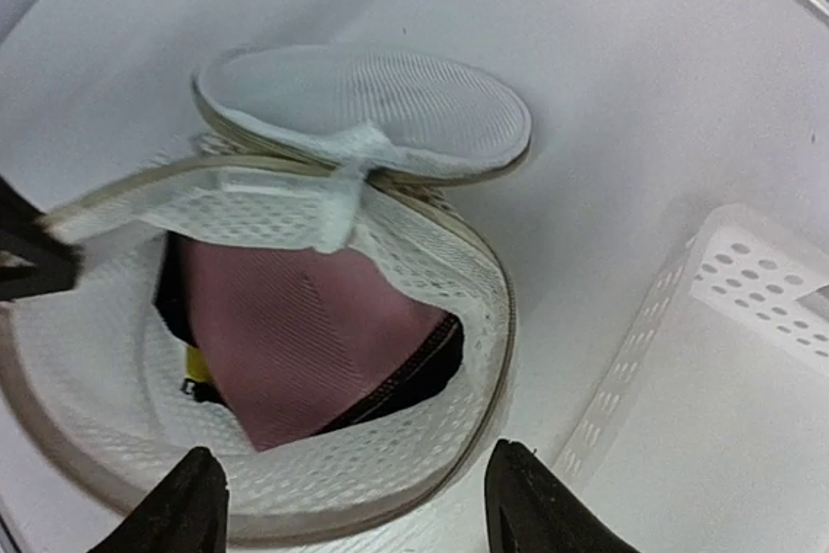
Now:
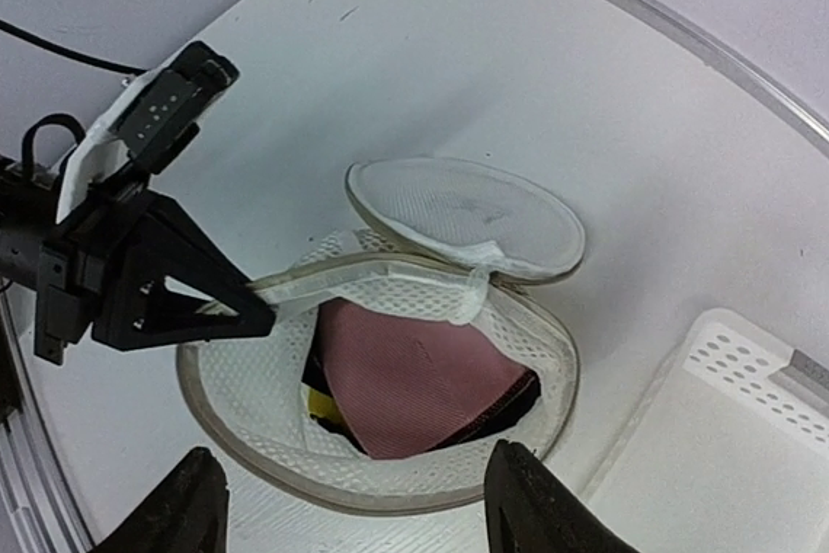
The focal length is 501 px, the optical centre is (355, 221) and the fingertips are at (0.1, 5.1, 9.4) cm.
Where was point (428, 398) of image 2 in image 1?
[317, 360]
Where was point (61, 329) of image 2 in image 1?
out of view
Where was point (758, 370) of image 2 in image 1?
[786, 290]
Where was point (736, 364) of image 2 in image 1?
[755, 283]
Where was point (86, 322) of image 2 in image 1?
out of view
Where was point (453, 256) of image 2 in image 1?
[314, 151]
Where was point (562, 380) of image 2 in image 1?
[490, 331]
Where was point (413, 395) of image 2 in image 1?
[298, 356]
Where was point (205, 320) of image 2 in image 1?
[2, 275]
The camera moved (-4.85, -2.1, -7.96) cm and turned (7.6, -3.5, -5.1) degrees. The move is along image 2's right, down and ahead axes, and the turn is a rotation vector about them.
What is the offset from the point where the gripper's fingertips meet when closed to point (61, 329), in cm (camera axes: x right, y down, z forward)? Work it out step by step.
Match in image 1: out of view, so can't triangulate
Depth ≈ 18.2 cm
Right of the camera ≈ -12.3 cm
Down from the camera ≈ 4.5 cm
From the fingertips = (right, down, depth) − fingertips = (-12.3, 4.5, 18.2) − (0.1, 5.1, 9.4) = (-12.4, -0.6, 8.8) cm
Between the fingers? no
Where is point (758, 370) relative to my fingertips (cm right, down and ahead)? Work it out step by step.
Match in image 1: (786, 290)
Lens distortion: too large to triangulate
Depth ≈ 21.5 cm
Right of the camera ≈ 23.3 cm
Down from the camera ≈ 8.6 cm
From the fingertips = (right, down, depth) − fingertips = (23.3, 8.6, 21.5) − (0.1, 5.1, 9.4) = (23.2, 3.5, 12.1) cm
Between the fingers? no
